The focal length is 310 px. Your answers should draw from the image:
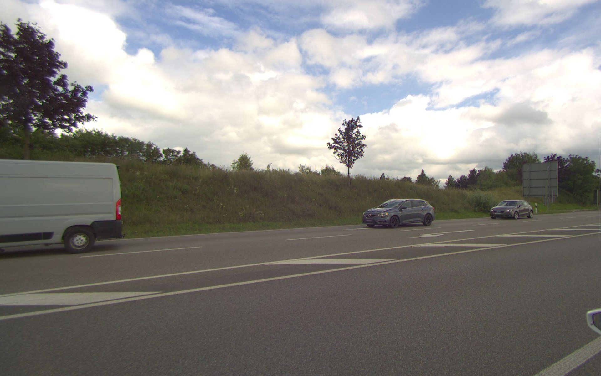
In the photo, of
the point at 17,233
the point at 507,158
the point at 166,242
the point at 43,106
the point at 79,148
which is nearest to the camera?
the point at 17,233

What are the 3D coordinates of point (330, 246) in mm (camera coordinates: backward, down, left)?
(-8766, 1522, -789)

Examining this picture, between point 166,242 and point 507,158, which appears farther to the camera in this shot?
point 507,158

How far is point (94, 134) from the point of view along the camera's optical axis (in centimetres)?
2169

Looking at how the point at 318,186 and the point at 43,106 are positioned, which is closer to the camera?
the point at 43,106

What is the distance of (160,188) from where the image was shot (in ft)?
58.6

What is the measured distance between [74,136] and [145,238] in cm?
1580

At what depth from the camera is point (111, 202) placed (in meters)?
8.78

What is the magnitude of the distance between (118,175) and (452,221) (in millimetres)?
16183

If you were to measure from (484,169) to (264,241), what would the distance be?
193 ft

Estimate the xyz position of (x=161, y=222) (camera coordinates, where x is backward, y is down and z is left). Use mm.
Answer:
(-15558, 1573, 7148)

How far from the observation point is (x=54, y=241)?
26.7 ft

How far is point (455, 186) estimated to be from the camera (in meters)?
35.1

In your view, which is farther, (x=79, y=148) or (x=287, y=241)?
(x=79, y=148)

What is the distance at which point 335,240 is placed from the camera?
9.93 m

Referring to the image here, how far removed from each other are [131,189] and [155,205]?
318 inches

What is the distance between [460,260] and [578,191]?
264 ft

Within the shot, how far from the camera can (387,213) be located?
1555 centimetres

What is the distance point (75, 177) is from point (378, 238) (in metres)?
9.19

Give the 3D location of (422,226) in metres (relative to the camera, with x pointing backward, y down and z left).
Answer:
(-15.06, 1.68, -5.85)

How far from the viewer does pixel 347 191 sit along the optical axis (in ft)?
81.7

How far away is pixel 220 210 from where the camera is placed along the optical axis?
58.7 ft

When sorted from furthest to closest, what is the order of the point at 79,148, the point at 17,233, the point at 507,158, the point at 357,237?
1. the point at 507,158
2. the point at 79,148
3. the point at 357,237
4. the point at 17,233
